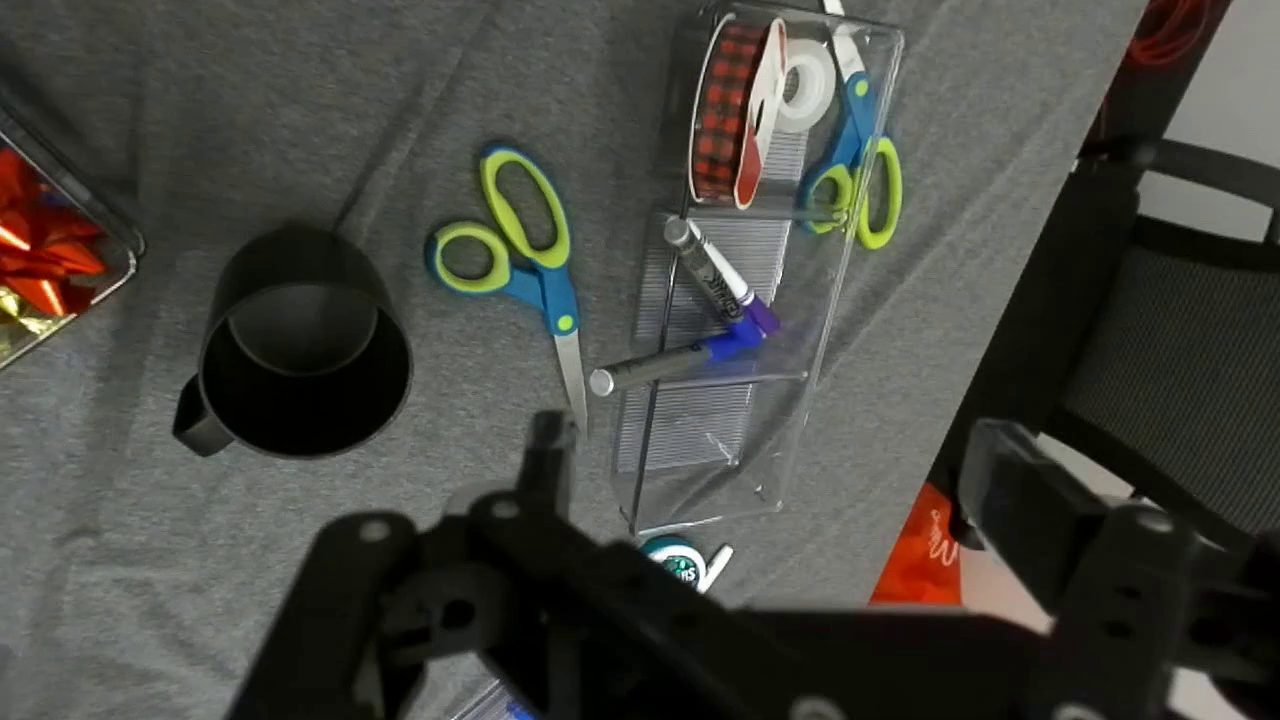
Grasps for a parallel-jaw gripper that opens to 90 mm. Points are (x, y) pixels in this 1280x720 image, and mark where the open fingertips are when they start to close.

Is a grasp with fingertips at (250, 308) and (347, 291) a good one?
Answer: No

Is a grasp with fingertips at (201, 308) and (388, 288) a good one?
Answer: Yes

